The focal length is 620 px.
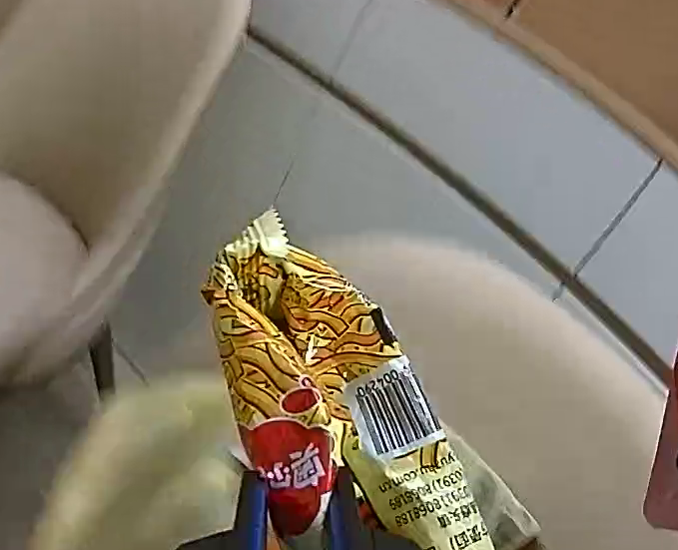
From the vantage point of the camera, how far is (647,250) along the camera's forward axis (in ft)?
2.133

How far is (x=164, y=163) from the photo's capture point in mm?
721

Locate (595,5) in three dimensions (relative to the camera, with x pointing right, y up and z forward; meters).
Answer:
(0.410, 0.435, 0.850)

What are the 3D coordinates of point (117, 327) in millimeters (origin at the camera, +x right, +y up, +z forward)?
(-490, -111, 1295)

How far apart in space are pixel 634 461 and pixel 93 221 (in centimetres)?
76.8

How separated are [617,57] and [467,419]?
2.511 feet

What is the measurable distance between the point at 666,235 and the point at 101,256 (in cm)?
67.6

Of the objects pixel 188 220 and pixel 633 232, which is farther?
pixel 188 220

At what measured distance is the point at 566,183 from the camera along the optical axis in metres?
0.688

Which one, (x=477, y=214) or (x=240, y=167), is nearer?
(x=477, y=214)

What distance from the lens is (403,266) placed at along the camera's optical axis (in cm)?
33.3

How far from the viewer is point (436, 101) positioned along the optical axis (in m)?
0.754

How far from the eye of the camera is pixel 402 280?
331 millimetres

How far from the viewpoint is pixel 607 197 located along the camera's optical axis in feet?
2.180

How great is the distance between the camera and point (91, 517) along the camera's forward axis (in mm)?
240

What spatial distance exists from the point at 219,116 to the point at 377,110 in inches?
11.28

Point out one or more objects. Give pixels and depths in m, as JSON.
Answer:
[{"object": "gold wrapper", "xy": [296, 346], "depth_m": 0.134}]

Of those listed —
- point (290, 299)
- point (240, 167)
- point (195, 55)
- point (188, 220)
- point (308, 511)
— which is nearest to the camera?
point (308, 511)
